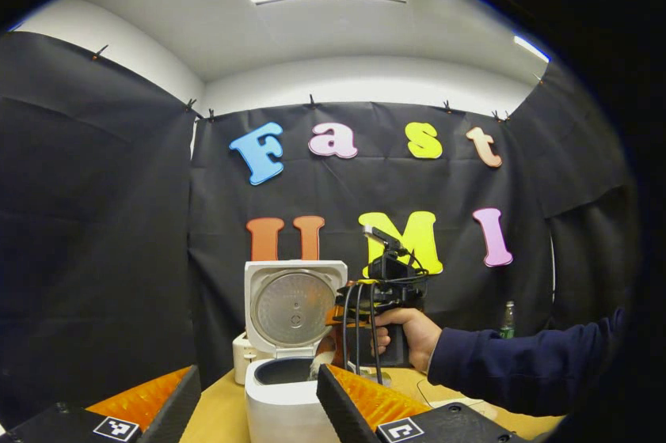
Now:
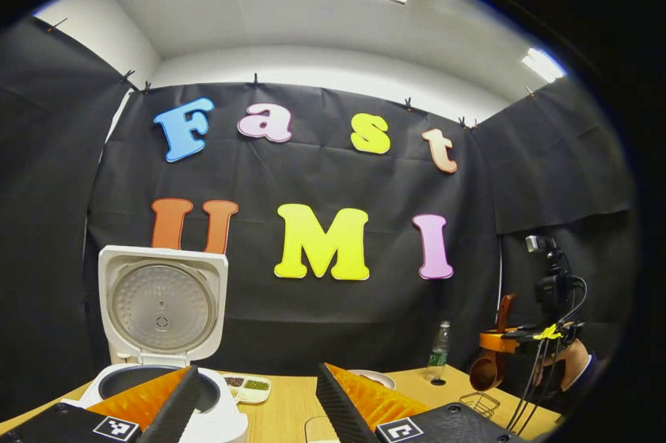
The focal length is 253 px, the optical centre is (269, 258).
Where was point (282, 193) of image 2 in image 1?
[360, 204]
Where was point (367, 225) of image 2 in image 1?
[436, 225]
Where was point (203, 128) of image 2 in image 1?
[278, 151]
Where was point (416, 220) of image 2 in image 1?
[475, 215]
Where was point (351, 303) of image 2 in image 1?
[430, 295]
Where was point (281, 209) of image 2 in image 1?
[361, 218]
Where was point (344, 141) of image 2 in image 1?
[403, 150]
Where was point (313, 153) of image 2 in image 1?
[380, 165]
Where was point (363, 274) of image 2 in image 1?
[438, 268]
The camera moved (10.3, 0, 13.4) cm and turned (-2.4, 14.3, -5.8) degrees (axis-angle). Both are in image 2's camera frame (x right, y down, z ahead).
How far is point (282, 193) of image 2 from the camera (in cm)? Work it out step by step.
In image 1: (360, 204)
Lens distortion: too large to triangulate
Depth by eye: about 85.9 cm
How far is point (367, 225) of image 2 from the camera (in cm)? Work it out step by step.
In image 1: (436, 225)
Lens distortion: too large to triangulate
Depth by eye: about 84.8 cm
